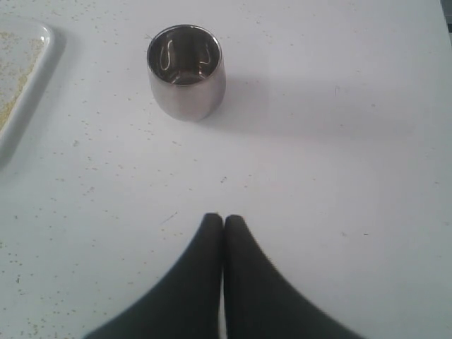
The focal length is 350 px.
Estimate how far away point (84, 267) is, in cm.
31.4
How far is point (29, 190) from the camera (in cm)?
34.4
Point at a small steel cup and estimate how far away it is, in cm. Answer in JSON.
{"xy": [186, 66], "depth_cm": 36.1}
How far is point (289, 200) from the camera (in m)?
0.335
